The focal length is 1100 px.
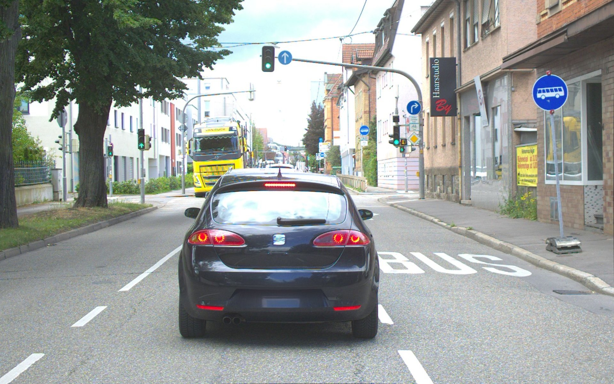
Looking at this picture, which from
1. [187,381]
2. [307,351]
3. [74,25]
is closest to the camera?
[187,381]

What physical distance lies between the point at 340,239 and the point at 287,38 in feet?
119

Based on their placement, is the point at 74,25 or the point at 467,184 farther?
the point at 467,184

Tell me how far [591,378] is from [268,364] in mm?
2471

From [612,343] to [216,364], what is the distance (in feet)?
11.8

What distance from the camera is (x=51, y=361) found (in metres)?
8.91

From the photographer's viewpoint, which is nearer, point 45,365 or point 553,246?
point 45,365

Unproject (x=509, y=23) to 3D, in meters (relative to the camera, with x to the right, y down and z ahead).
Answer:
(5.86, -4.68, 31.47)

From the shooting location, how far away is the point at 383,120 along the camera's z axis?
259 ft

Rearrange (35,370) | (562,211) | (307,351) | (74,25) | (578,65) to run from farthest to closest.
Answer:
(74,25), (562,211), (578,65), (307,351), (35,370)

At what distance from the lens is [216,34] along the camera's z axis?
37107 mm

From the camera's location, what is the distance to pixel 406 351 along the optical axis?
917 centimetres

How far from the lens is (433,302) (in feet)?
41.3

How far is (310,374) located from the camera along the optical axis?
8177 millimetres

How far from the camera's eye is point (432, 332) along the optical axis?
33.4 feet

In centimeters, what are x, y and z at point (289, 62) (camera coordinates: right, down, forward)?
(-63, -507, 4467)

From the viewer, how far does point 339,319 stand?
8.87 metres

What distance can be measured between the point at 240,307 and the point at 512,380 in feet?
7.29

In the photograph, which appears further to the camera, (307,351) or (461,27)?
(461,27)

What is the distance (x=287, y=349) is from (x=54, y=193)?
37.2 m

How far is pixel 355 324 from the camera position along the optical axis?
29.3 ft

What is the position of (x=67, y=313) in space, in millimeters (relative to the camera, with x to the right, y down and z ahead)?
(-2571, 1353, 11872)

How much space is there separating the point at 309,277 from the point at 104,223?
21206 millimetres
